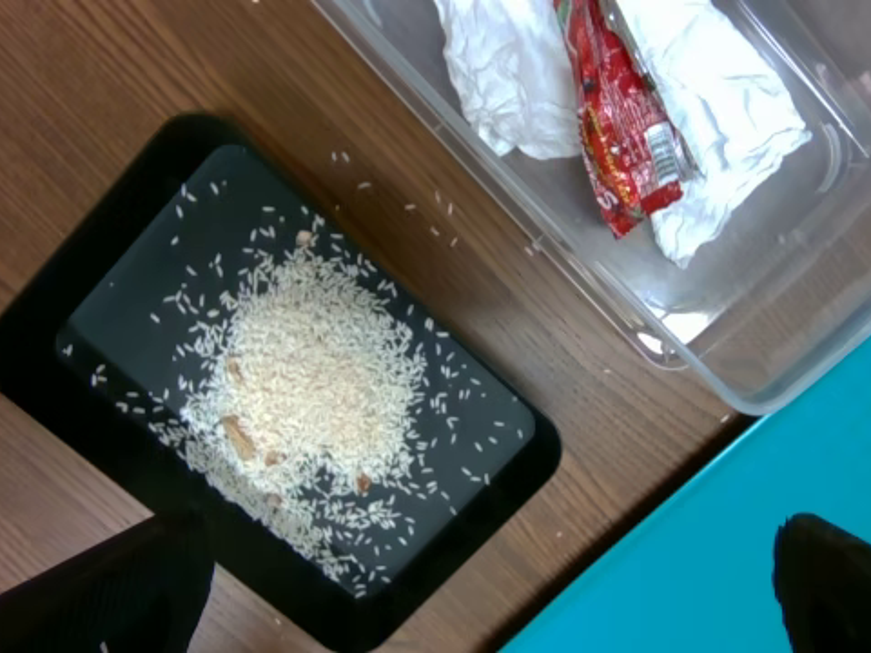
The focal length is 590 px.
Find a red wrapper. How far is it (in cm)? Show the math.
Pixel: (634, 160)
Endpoints: (582, 119), (658, 104)
Apparent size = √((658 − 582)² + (119 − 104)²) = 77 px
Actual size ≈ 4.3 cm
Distance = focal length × actual size / apparent size = 590 × 4.3 / 77 = 32.9 cm
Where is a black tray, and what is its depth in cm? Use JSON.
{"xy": [73, 327], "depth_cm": 34.0}
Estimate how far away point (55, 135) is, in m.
0.327
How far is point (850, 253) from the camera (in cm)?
34.7
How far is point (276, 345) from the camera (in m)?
0.345
